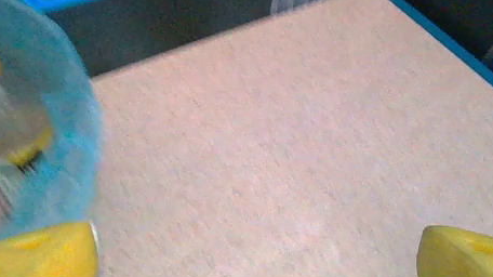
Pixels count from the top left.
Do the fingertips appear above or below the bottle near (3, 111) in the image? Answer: below
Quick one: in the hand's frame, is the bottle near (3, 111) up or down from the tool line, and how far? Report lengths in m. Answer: down: 0.091
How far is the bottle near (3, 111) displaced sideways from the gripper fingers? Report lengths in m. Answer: left: 0.199
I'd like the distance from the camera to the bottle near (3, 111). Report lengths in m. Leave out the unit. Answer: 0.330
